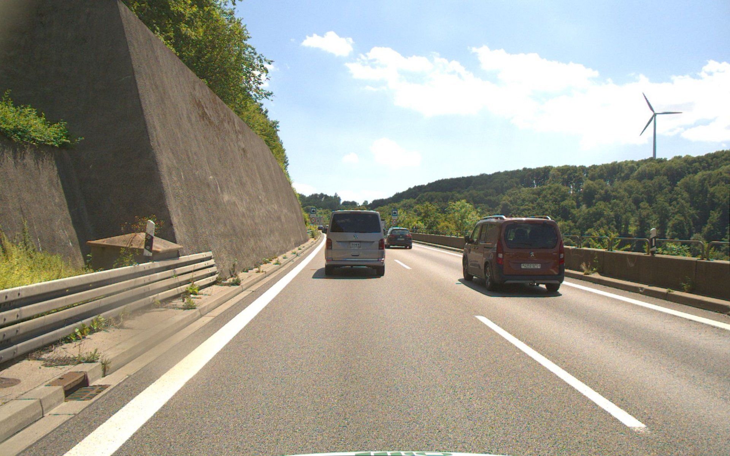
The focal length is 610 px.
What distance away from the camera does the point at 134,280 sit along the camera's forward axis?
30.0 ft

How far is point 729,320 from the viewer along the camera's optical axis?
35.0 feet

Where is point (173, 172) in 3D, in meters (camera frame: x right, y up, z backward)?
(-4.30, 1.08, -13.42)

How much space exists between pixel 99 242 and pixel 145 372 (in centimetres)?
634

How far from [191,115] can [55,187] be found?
6386 millimetres

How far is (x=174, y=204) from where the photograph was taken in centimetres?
1273

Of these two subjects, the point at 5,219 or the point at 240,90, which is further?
the point at 240,90

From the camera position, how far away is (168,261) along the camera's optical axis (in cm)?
1097

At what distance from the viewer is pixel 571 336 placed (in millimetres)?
8968

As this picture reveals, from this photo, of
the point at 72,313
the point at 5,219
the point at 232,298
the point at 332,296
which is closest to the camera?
the point at 72,313

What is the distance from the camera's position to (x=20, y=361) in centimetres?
596

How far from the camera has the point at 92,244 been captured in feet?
38.5

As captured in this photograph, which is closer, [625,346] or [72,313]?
[72,313]

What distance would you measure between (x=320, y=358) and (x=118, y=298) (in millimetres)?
3160

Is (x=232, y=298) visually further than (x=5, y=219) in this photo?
Yes

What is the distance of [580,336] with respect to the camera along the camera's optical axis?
8.99 metres

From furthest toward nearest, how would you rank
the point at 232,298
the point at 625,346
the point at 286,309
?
the point at 232,298, the point at 286,309, the point at 625,346

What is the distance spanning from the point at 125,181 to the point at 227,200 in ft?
21.1

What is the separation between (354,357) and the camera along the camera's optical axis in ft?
23.8

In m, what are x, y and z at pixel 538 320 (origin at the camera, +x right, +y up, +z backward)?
(2.90, -1.59, -10.61)

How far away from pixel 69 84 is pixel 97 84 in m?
0.52

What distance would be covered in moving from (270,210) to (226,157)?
319 inches

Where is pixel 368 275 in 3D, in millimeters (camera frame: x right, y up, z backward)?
(-83, -1530, -19340)
